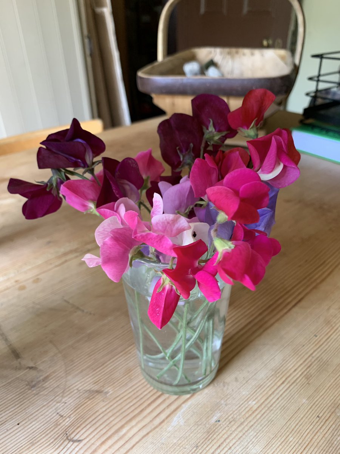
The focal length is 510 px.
The distance from the camera to the magenta sweet pea flower at (115, 245) is 11.3 inches.
Of pixel (115, 351) and the red sweet pea flower at (240, 195), the one sitting further away is pixel (115, 351).
As far as I can tell, the bunch of sweet pea flowers is 12.5 inches from the camera.
Looking through the camera, the glass tumbler vase is about 14.2 inches away.
The camera's distance to the thin green stem at (183, 343) comes out to 14.0 inches.
